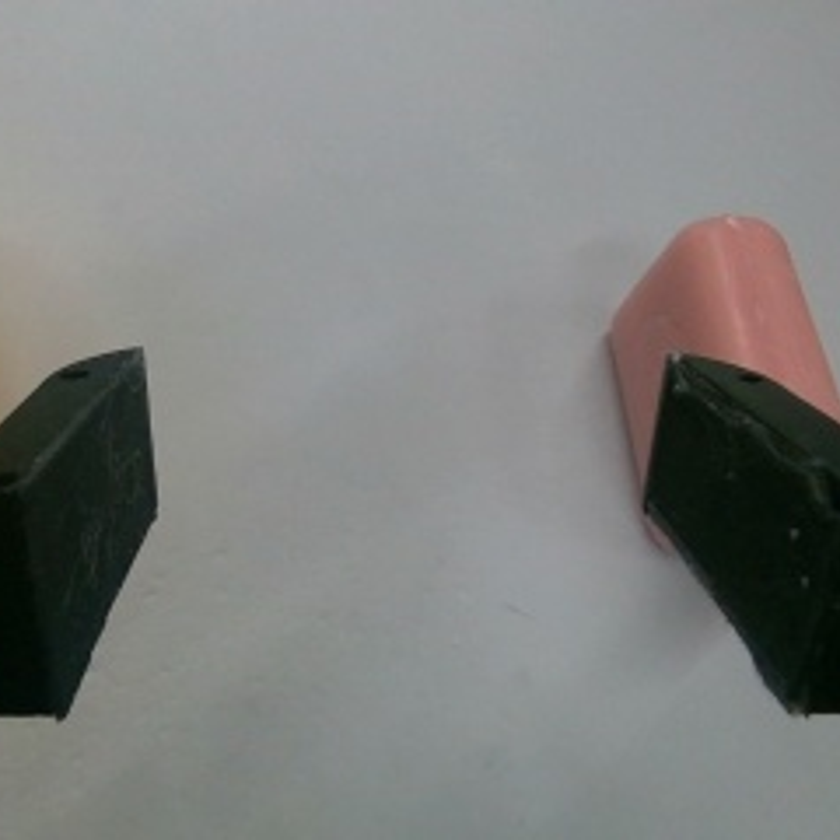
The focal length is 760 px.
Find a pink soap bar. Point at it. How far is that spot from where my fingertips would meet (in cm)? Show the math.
Where the fingertips would meet: at (387, 387), depth ≈ 10.8 cm
Pink soap bar: at (715, 306), depth ≈ 18.2 cm
Ahead = object depth - fingertip depth = 18.2 - 10.8 = 7.4 cm
Right of the fingertips ≈ 8.2 cm
Down from the fingertips ≈ -2.3 cm
Distance = √(ahead² + right² + down²) = √(7.4² + 8.2² + (-2.3)²) = 11.3 cm
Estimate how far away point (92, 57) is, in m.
0.27
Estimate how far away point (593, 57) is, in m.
0.29
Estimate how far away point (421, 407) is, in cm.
21.9
